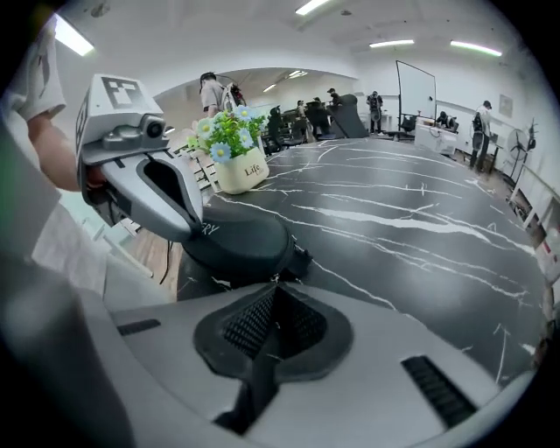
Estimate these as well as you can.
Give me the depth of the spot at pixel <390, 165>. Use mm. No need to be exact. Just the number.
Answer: 246
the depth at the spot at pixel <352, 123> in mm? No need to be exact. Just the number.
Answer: 1084
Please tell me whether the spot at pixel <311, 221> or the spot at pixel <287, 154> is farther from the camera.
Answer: spot at pixel <287, 154>
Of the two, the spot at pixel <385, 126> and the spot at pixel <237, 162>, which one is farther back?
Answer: spot at pixel <385, 126>
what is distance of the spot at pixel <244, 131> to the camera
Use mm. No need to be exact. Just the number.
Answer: 203
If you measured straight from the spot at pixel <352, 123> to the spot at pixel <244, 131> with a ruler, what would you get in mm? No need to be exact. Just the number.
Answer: 1457
